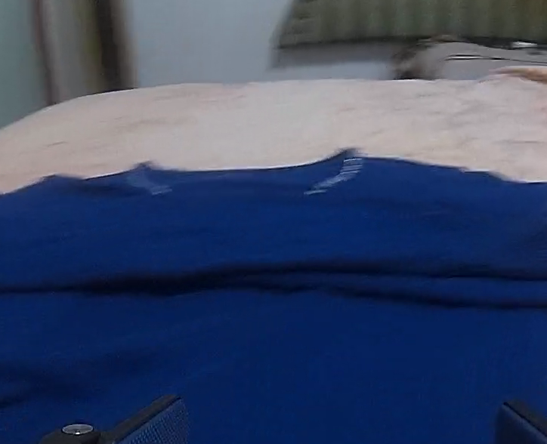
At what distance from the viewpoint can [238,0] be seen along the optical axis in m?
1.61

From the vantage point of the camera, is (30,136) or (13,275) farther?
(30,136)

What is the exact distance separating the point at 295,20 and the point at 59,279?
1.42m

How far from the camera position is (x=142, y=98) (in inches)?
36.16

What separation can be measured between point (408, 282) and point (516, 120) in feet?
1.34

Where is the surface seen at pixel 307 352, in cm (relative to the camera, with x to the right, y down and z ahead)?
(1.5, 5.8, 24.5)

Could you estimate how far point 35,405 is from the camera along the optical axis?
0.729 ft

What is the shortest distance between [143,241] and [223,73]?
142.6cm

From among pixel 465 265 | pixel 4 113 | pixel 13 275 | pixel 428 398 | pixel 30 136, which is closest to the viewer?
pixel 428 398

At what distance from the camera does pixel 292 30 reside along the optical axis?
1.60 metres

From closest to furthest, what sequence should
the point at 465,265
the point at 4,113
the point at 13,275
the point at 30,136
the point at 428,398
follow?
the point at 428,398
the point at 465,265
the point at 13,275
the point at 30,136
the point at 4,113

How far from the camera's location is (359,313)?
0.876ft

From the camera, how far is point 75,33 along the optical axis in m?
1.68

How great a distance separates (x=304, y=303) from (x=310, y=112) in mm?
460

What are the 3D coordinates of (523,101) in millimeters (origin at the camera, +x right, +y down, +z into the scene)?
(322, -165, 678)

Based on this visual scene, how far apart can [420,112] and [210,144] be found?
25.4 cm

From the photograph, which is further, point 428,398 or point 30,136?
point 30,136

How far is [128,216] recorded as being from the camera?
1.321ft

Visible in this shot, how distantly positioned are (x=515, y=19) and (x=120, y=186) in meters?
1.44

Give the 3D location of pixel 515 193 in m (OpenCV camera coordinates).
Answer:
(0.164, -0.022, 0.359)

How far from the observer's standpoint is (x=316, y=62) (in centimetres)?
165.5

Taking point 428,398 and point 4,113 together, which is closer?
point 428,398

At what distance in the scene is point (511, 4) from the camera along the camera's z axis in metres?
1.47
